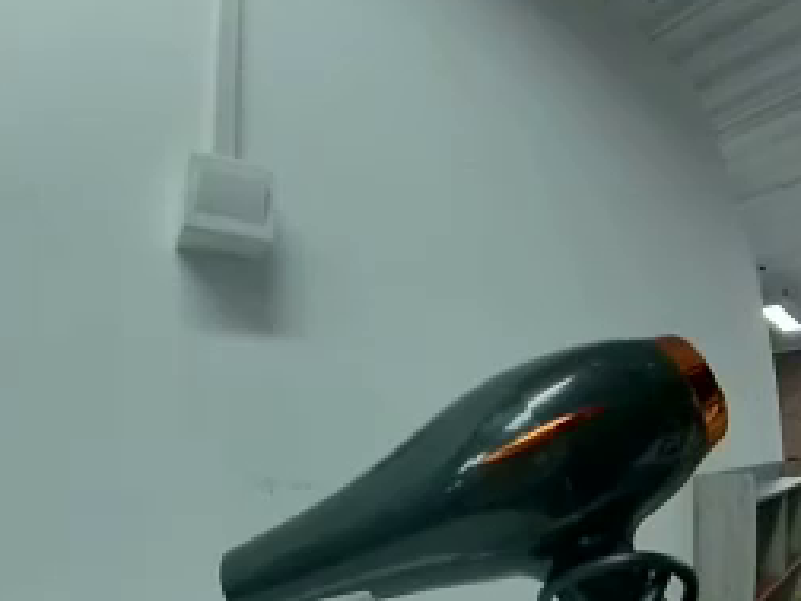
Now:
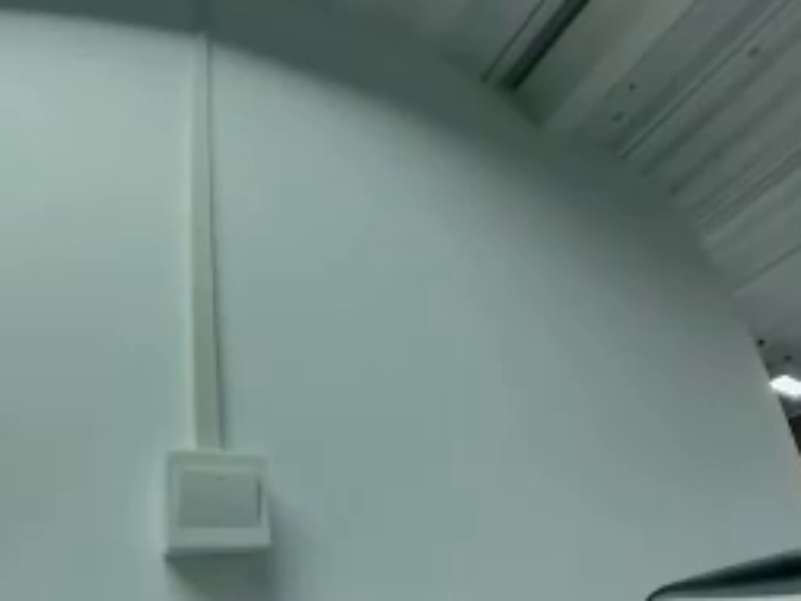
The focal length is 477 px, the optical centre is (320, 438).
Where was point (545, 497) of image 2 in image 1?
[528, 285]
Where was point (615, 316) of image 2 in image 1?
[617, 162]
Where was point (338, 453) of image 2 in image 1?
[345, 194]
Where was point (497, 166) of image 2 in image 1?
[522, 6]
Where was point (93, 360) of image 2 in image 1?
[131, 84]
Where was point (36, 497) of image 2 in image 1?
[71, 185]
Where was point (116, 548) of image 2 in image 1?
[139, 234]
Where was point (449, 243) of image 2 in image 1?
[466, 55]
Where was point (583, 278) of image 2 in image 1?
[591, 121]
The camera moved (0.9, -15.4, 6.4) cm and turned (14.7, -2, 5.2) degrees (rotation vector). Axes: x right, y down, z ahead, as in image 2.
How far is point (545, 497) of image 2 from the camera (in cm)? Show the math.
Same point in image 1: (528, 285)
Lens distortion: too large to triangulate
Depth by eye ~ 58.6 cm
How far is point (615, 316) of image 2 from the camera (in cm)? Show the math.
Same point in image 1: (617, 162)
Lens distortion: too large to triangulate
Depth by eye ~ 84.2 cm
